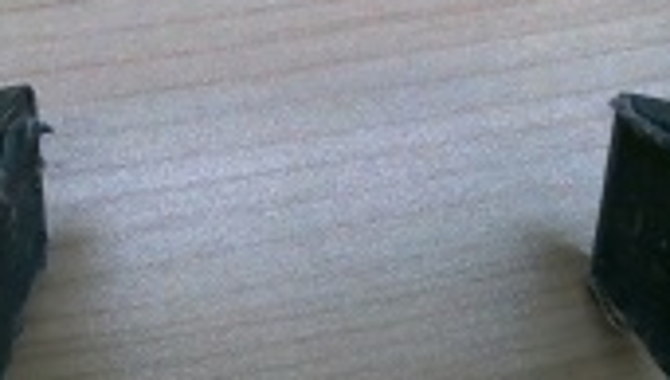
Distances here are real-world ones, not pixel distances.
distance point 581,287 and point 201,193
4.8 centimeters
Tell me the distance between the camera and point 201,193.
10.8 centimeters
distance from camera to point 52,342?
9.9 centimeters
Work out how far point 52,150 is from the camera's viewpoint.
10.8 centimeters
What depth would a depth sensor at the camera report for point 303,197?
11.0 centimeters
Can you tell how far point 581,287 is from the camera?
11.0 centimeters
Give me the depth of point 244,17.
11.9 centimeters
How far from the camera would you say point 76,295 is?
10.1 centimeters
